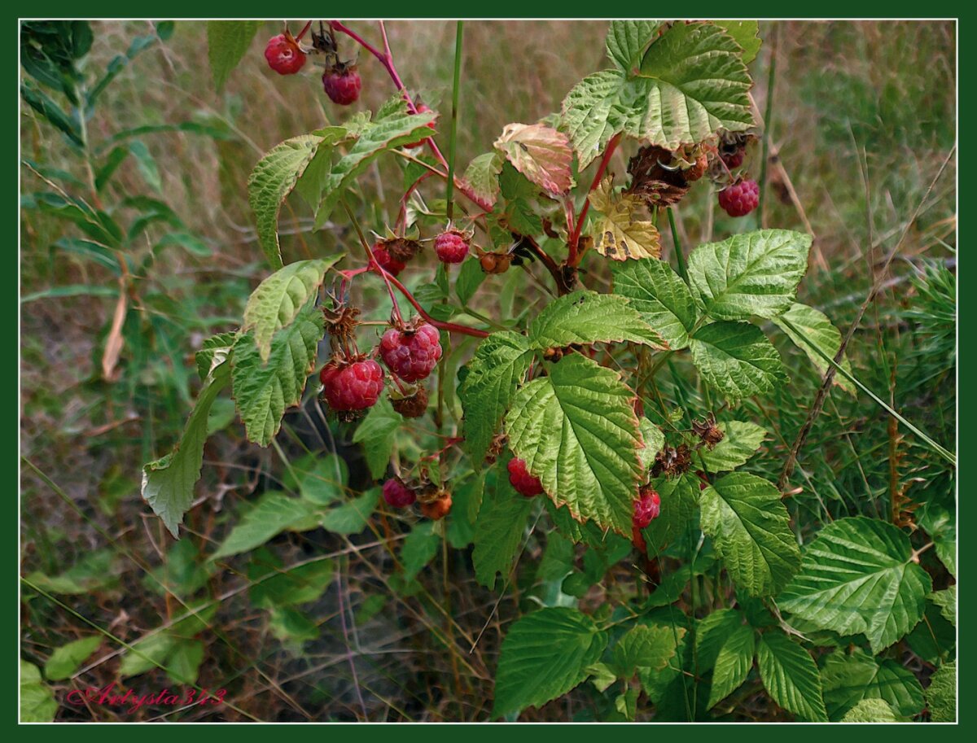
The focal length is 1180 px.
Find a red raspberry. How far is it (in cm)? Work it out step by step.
Pixel: (352, 385)
Edge pixels: (322, 386), (382, 382)
Size in the image = √((382 - 322)² + (386 - 382)²) = 60 px
True size ≈ 1.6 cm
Depth = focal length · true size / size in the image = 1180 · 1.6 / 60 = 31.5 cm
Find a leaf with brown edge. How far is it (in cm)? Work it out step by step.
Pixel: (622, 226)
Edge pixels: (595, 190), (645, 257)
Size in the image = √((645 - 595)² + (257 - 190)²) = 84 px
True size ≈ 2.4 cm
Depth = focal length · true size / size in the image = 1180 · 2.4 / 84 = 33.7 cm
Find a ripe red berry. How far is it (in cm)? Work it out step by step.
Pixel: (411, 351)
Edge pixels: (382, 357), (440, 345)
Size in the image = √((440 - 382)² + (357 - 345)²) = 59 px
True size ≈ 1.6 cm
Depth = focal length · true size / size in the image = 1180 · 1.6 / 59 = 32.0 cm
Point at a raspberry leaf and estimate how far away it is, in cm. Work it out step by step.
Pixel: (185, 454)
Edge pixels: (159, 517), (225, 347)
Size in the image = √((225 - 159)² + (517 - 347)²) = 182 px
True size ≈ 5.0 cm
Depth = focal length · true size / size in the image = 1180 · 5.0 / 182 = 32.4 cm
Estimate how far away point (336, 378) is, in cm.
31.1
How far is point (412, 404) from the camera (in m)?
0.348
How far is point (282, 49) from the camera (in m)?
0.356
